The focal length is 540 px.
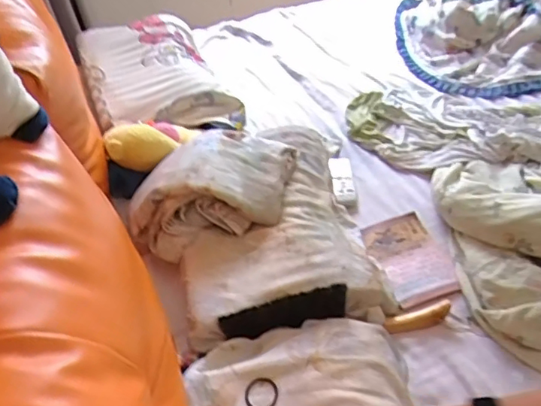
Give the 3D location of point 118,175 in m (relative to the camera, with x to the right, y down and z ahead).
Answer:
(-0.351, -0.063, 1.255)

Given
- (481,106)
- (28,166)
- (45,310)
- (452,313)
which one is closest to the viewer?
(45,310)

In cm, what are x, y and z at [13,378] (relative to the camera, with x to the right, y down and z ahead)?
(-23.0, 15.7, 48.6)

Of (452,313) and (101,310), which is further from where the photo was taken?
(452,313)

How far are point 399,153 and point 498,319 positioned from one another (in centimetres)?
51.5

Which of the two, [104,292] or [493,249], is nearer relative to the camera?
[104,292]

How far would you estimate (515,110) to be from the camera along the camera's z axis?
4.551 ft

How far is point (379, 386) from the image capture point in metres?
0.827

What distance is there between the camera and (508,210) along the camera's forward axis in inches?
40.19

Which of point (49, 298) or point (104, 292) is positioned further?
point (104, 292)

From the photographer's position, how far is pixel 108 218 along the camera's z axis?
2.660 feet

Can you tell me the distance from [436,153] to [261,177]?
444mm

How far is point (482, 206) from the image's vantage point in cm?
104.6

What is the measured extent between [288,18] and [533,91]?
2.975 feet

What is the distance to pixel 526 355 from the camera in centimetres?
91.8

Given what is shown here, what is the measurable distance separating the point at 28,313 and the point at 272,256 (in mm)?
544

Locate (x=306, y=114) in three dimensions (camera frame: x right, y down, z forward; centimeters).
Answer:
(10.0, -24.6, 151.7)

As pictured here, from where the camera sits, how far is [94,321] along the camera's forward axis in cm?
59.2

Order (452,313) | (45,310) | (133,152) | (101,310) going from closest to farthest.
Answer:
(45,310)
(101,310)
(452,313)
(133,152)

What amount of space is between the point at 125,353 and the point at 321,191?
68.9 centimetres

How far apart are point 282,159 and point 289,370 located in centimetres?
49.2

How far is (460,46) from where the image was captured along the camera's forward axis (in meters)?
1.603

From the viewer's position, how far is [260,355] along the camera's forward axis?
0.892m
